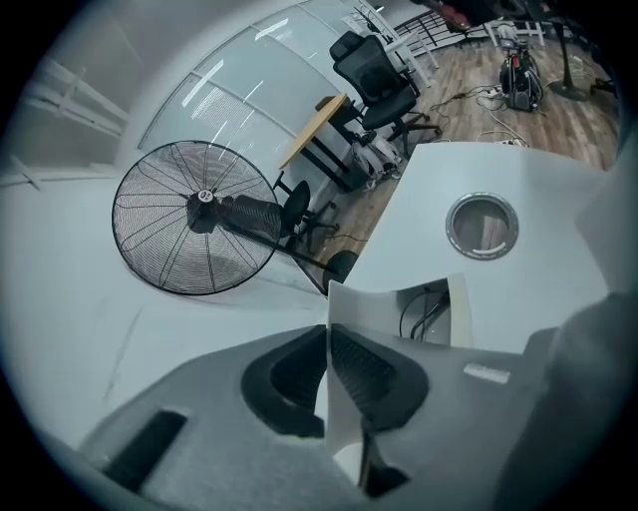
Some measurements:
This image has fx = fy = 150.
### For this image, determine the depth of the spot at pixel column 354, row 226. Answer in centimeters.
132.7 centimeters

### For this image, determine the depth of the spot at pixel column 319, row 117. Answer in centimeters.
106.5 centimeters

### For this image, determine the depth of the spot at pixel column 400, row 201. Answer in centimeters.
17.6 centimeters

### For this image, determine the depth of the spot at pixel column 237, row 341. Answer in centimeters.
39.2 centimeters

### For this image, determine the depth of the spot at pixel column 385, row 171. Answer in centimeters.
119.9 centimeters

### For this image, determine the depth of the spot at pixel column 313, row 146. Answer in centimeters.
166.2 centimeters

